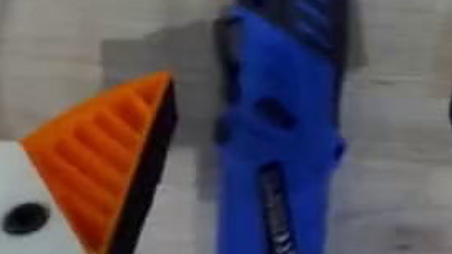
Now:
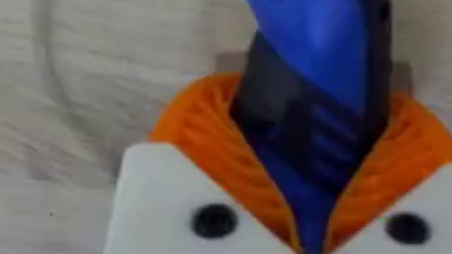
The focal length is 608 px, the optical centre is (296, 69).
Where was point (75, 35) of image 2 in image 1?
[57, 48]
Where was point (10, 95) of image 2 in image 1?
out of view
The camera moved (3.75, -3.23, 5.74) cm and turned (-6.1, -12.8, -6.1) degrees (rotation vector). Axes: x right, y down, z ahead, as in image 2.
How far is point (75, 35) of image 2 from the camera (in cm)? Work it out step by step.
In image 1: (57, 48)
Lens distortion: small
Corrected for the turn = (57, 48) rotated by (6.1, 12.8, 6.1) degrees = (208, -31)
Disparity in x = 208 - 75 = 133 px
Pixels from centre = 208 - 296 = -88 px
Depth = (focal length * move right - pixels from centre * move ahead) / disparity = (608 * 3.75 - (-88) * 5.74) / 133 = (2280 - (-505.12)) / 133 = 2785.12 / 133 = 20.9 cm
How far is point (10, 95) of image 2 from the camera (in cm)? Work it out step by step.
In image 1: out of view, so can't triangulate
Estimated depth ~ 21.8 cm
